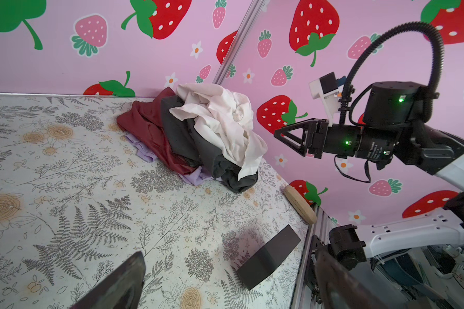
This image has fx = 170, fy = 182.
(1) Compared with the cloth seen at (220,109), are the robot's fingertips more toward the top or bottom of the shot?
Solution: Bottom.
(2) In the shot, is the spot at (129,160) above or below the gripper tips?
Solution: Above.
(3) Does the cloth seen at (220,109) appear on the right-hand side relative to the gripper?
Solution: No.
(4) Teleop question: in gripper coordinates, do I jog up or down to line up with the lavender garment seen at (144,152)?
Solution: Down.
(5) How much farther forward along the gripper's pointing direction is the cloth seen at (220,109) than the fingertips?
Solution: 39.8cm.
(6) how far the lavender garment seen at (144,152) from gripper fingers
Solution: 41.4cm.
